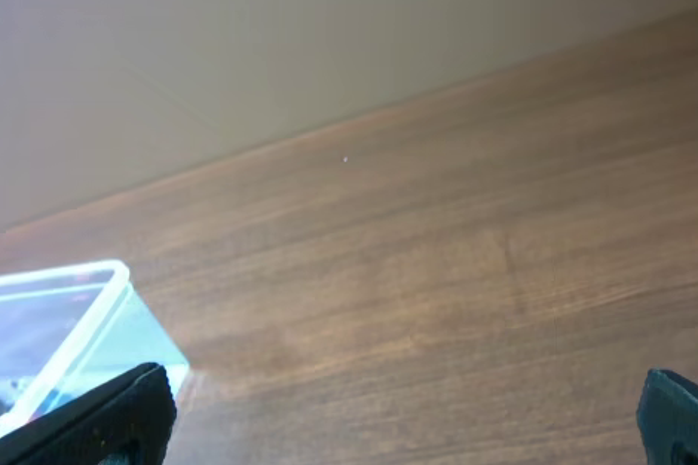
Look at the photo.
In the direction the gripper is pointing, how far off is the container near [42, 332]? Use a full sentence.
The gripper's remaining advance to be level with the container is 219 millimetres.
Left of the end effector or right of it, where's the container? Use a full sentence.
To grasp the container, the jaws have to slide left.
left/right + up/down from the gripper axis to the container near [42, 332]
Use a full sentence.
To line the gripper up with the container near [42, 332] in its own frame, it should move 278 millimetres to the left and 162 millimetres down.
